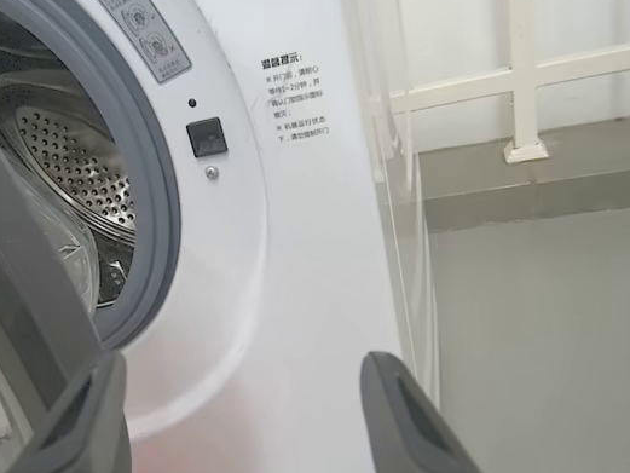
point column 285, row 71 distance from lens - 12 inches.
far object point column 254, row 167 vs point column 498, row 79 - Point column 498, row 79.
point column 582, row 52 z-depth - 43 inches.
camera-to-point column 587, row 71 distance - 42 inches.
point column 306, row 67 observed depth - 12 inches.
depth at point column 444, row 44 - 42 inches.
